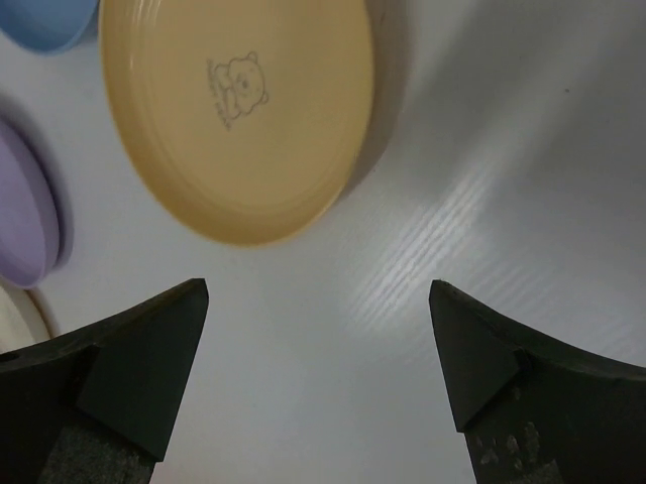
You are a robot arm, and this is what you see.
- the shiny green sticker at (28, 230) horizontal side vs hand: not in frame
- blue plate pixel: (45, 24)
- fingertip plane to the yellow-orange plate at (242, 110): 5.6 in
